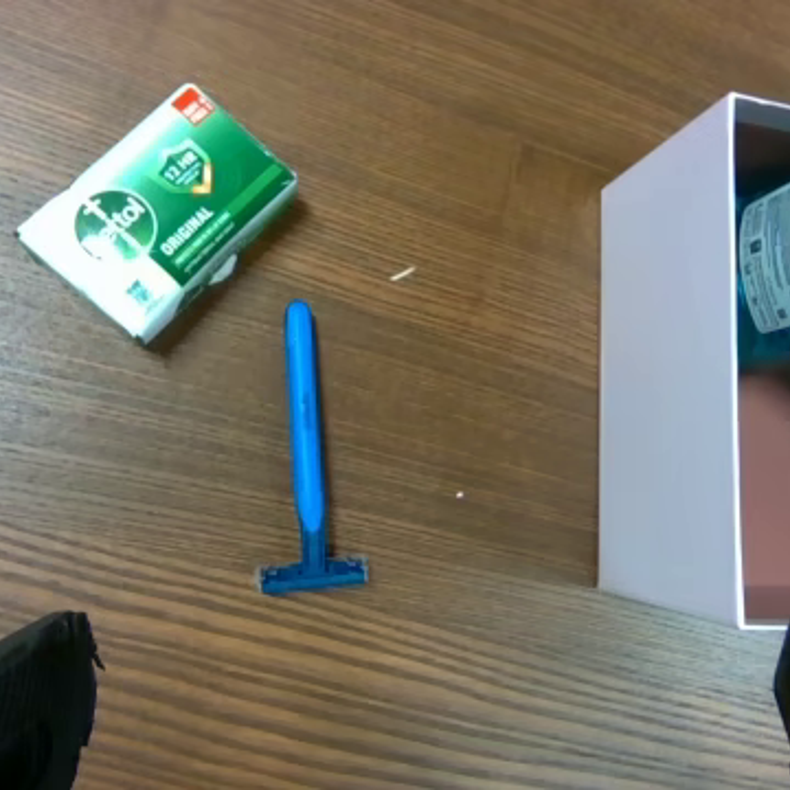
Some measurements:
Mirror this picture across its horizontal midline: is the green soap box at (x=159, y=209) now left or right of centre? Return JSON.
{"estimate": "left"}
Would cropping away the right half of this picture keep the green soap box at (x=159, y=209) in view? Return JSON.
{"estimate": "yes"}
